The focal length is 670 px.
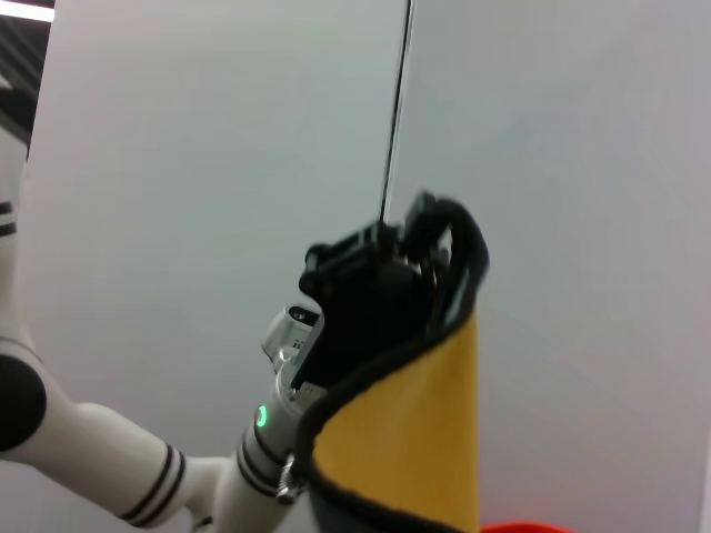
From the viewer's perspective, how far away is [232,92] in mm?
737

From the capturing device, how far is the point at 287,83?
28.99 inches

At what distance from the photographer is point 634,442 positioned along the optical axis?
2.305 ft

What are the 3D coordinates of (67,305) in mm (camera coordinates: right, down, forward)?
(-310, 39, 712)

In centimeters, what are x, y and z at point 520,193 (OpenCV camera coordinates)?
(16.9, -8.0, 72.3)

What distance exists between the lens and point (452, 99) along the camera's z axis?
73.4 centimetres

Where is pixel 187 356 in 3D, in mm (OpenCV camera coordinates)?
(-184, 93, 706)

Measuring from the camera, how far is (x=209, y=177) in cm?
72.7

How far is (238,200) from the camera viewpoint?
72.3 centimetres

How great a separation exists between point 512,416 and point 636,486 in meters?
0.144

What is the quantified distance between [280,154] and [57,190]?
9.52 inches

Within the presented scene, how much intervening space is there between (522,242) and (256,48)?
0.359 metres

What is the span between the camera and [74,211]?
28.54 inches

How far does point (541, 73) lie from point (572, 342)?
0.293 m

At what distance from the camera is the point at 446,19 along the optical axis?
74.5cm

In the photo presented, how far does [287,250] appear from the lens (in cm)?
71.7

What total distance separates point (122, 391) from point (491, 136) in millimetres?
474

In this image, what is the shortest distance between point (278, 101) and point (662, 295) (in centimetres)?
46.1
